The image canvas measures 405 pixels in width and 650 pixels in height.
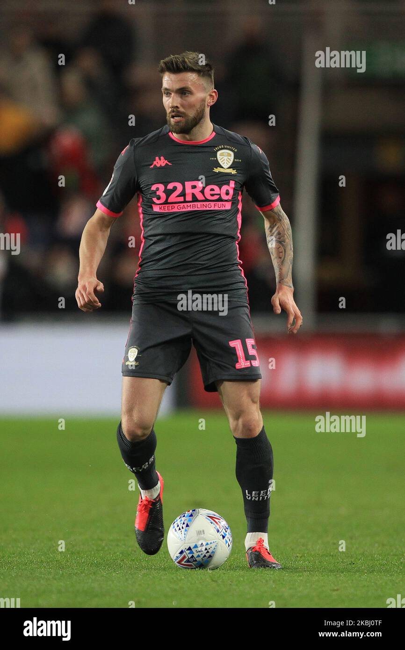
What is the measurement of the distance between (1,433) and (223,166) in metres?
7.24

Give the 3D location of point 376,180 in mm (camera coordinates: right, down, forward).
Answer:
(2984, -2478, 18469)

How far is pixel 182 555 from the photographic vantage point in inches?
221

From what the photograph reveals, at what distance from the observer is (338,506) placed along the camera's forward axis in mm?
8039

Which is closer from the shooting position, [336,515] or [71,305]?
[336,515]

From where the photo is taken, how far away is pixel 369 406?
1414 centimetres

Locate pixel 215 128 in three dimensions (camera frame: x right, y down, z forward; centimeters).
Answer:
(7, -107, 586)

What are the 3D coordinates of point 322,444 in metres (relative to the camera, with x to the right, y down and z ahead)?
(1.32, 1.31, 11.83)

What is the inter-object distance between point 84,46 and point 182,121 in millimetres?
11471

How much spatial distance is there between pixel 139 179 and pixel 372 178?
13.2 metres

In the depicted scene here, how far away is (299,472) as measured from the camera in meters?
9.84

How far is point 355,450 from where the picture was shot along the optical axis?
11.4 meters

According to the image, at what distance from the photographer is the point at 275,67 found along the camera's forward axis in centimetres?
1636

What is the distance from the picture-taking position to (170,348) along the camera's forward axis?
18.7 ft

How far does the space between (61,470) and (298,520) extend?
3.28 meters

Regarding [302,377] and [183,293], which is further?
[302,377]

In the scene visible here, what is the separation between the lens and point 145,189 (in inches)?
227

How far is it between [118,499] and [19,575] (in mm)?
3195

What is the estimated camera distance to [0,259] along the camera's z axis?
47.0ft

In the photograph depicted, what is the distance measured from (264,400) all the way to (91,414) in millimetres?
2301

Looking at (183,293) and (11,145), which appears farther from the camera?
(11,145)
